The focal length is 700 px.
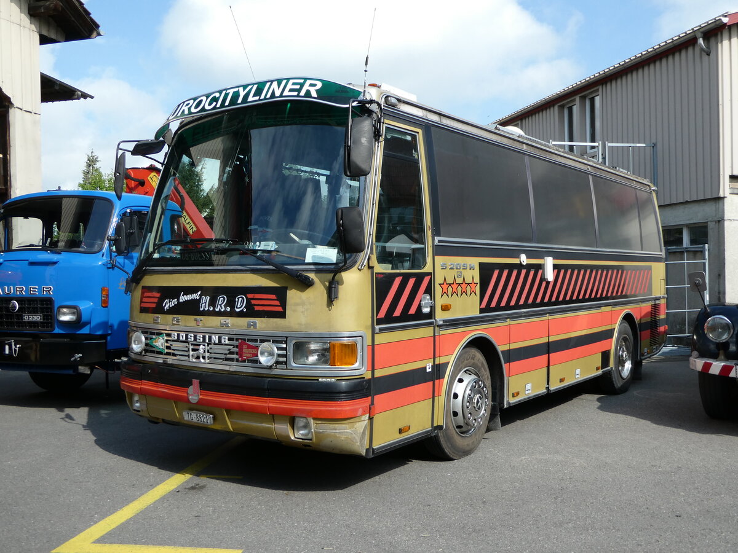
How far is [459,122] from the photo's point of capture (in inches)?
249

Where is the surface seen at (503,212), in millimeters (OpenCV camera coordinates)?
(1309, -620, 6809)

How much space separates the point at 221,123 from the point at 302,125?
82 centimetres

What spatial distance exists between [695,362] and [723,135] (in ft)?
30.5

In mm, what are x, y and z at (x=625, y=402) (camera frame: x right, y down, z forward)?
(3272, 1606, 8930)

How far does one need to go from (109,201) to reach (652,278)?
26.1 feet

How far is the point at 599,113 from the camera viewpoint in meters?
18.4

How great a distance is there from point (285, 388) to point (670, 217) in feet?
44.6

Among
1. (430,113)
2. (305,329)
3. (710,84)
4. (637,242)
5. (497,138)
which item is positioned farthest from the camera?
(710,84)

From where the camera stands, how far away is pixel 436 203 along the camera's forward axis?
575cm

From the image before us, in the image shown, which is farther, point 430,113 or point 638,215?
point 638,215

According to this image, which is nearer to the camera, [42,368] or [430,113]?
[430,113]

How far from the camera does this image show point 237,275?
201 inches

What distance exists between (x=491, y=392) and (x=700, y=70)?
458 inches

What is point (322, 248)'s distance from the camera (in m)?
4.86

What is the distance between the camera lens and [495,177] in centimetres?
680

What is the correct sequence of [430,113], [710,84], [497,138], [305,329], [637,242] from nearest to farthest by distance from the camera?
[305,329], [430,113], [497,138], [637,242], [710,84]

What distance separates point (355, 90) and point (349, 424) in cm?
237

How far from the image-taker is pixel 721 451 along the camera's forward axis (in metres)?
6.35

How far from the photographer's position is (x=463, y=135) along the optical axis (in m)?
6.34

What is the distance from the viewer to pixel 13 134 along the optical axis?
55.2ft

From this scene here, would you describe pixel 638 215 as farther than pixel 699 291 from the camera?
Yes

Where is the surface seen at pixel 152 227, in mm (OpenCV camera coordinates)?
(-1840, -420, 5934)
